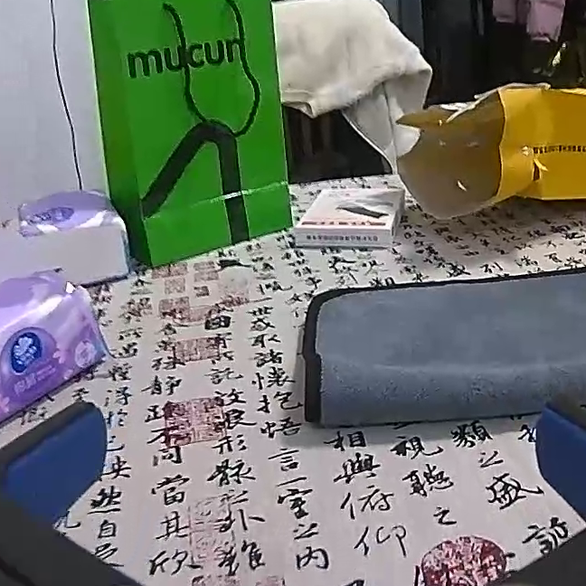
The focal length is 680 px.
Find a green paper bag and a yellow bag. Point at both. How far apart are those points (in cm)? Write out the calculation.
Green paper bag: at (187, 119), depth ≈ 63.7 cm
Yellow bag: at (544, 160), depth ≈ 61.2 cm
Gap in the image plane ≈ 34.2 cm
Depth gap = 63.7 - 61.2 = 2.5 cm
Straight-line distance = √(gap in the image plane² + depth gap²) = √(34.2² + 2.5²) = 34.3 cm
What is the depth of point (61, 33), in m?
1.73
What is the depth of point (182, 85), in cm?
62.3
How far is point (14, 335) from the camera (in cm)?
40.0
